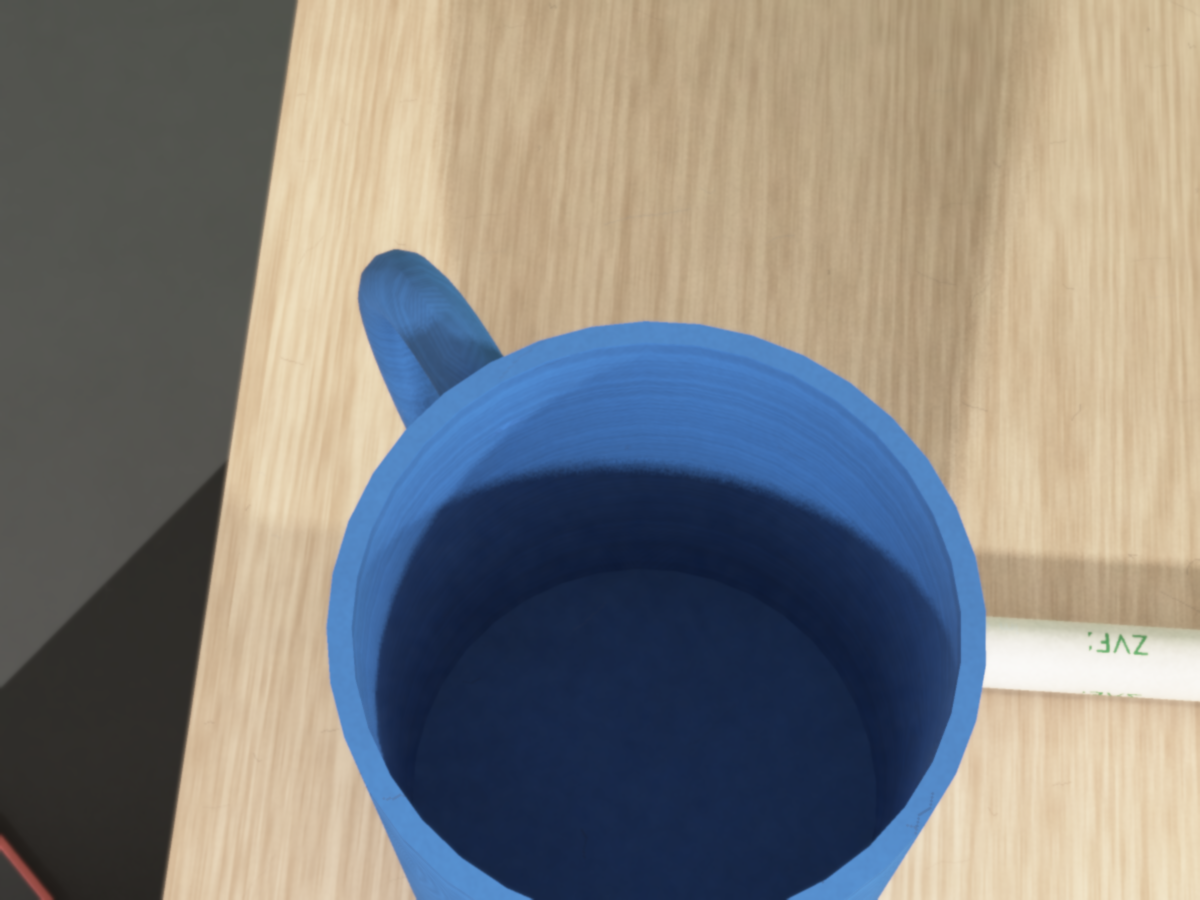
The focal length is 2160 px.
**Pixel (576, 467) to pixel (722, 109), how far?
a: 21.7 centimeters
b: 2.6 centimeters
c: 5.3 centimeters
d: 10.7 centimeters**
d

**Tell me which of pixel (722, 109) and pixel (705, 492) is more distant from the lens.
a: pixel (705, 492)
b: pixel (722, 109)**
b

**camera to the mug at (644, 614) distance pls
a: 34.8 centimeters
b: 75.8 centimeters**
a

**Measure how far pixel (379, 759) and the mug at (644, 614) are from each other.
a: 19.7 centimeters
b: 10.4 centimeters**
b

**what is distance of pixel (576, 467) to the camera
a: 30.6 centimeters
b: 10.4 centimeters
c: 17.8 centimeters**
a

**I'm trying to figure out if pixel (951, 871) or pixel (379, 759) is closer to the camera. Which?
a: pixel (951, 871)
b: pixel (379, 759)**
b

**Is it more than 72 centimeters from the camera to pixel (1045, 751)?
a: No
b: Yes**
a

